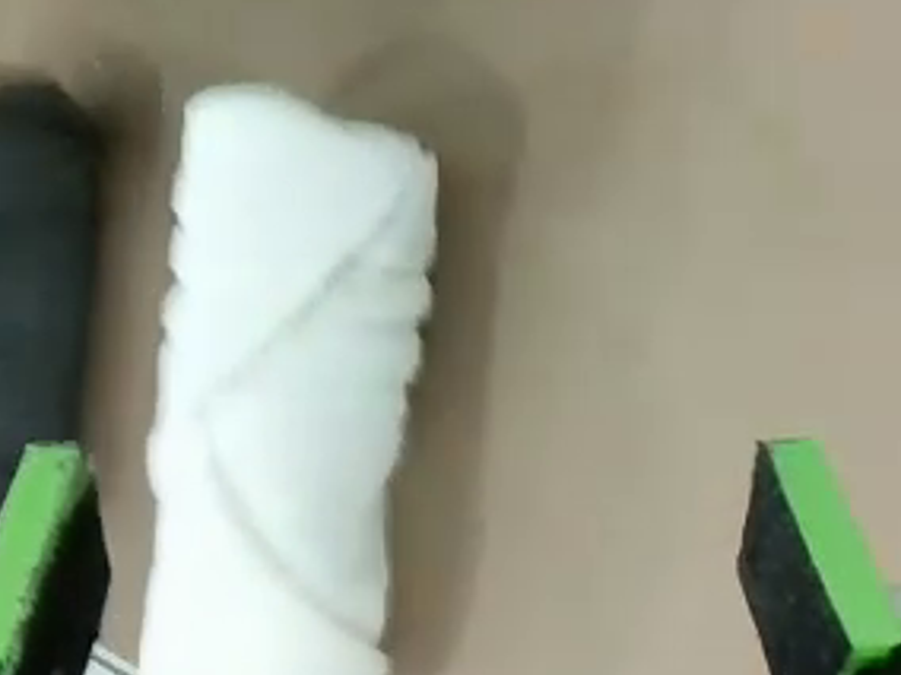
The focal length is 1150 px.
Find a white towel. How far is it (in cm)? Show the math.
Pixel: (280, 400)
Edges: (157, 410), (403, 434)
Apparent span = sqrt((403 - 157)^2 + (434 - 410)^2) = 247 px
True span: about 7.9 cm
Depth = focal length * true span / apparent span = 1150 * 7.9 / 247 = 36.8 cm
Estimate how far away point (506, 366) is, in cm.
38.0
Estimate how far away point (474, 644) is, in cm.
38.0
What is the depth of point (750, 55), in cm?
34.3
